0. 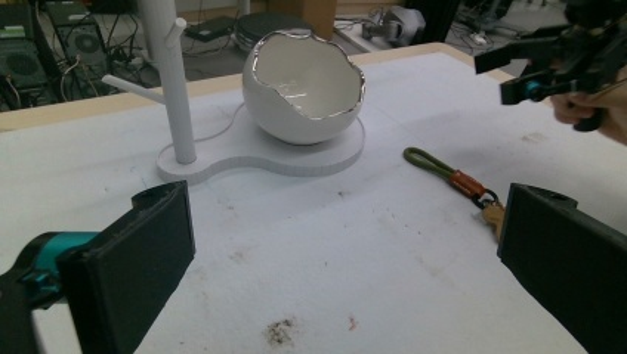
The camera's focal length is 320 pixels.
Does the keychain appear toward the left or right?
right
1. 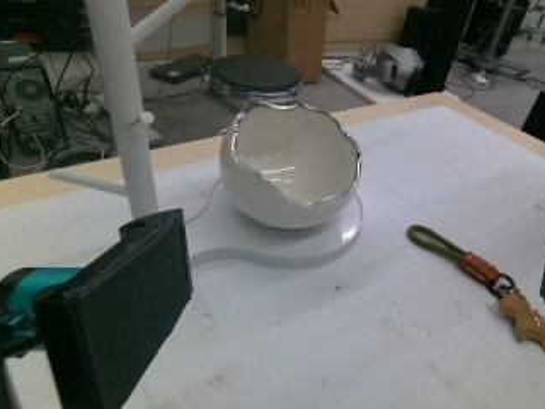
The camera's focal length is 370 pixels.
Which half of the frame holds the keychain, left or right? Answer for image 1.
right
